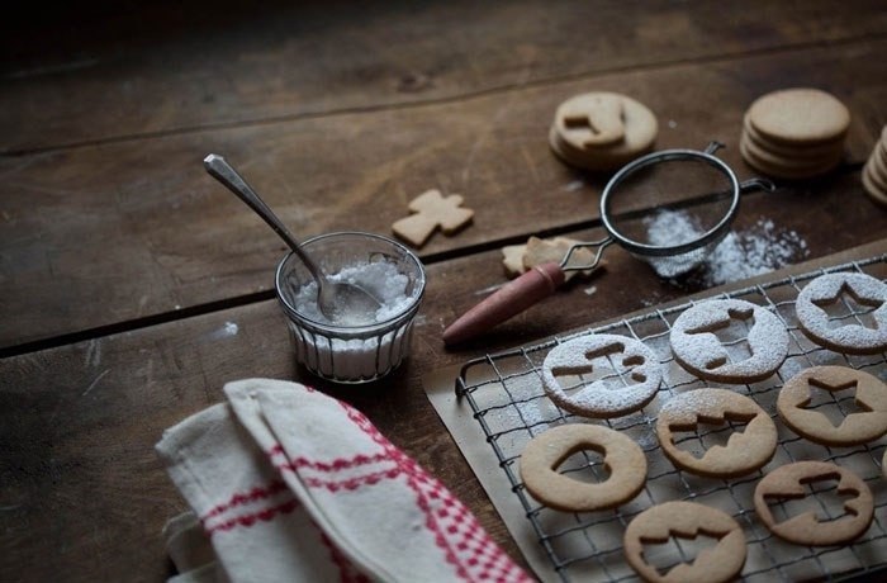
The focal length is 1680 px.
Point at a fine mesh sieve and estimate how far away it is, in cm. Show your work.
Position in the image: (636, 223)
Edge pixels: (444, 337), (768, 180)
Apparent size = sqrt((768 - 444)^2 + (337 - 180)^2) = 360 px
True size: about 22.0 cm
Distance = focal length * true size / apparent size = 1680 * 22.0 / 360 = 102.7 cm
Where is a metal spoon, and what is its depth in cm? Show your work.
Position in the image: (328, 290)
Edge pixels: (208, 156), (366, 323)
Apparent size = sqrt((366 - 208)^2 + (323 - 156)^2) = 230 px
True size: about 12.7 cm
Distance = focal length * true size / apparent size = 1680 * 12.7 / 230 = 92.8 cm
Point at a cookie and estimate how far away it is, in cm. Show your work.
Position in the image: (810, 520)
Edge pixels: (754, 493), (873, 513)
Apparent size = sqrt((873 - 754)^2 + (513 - 493)^2) = 121 px
True size: about 5.9 cm
Distance = focal length * true size / apparent size = 1680 * 5.9 / 121 = 81.9 cm
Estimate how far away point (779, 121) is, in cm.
105.7
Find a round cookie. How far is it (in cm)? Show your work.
Position in the image: (578, 489)
Edge pixels: (521, 467), (645, 469)
Apparent size = sqrt((645 - 521)^2 + (469 - 467)^2) = 124 px
True size: about 6.2 cm
Distance = focal length * true size / apparent size = 1680 * 6.2 / 124 = 84.0 cm
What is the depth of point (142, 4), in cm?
120.1
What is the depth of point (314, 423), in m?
0.83
